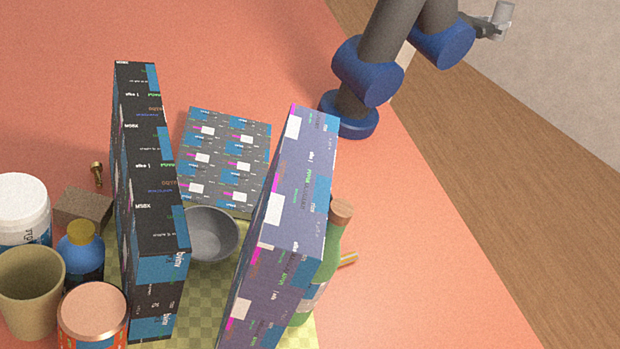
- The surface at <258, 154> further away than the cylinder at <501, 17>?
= no
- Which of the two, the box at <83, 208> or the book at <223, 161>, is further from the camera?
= book
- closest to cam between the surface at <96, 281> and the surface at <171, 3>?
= surface at <96, 281>
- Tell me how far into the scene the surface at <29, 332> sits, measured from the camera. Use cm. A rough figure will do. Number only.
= 64
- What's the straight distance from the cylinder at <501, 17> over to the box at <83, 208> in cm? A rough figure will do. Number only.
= 96
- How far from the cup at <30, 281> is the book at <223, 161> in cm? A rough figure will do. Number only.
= 36
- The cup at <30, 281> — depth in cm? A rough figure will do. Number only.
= 66
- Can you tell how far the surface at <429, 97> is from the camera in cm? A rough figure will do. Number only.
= 282
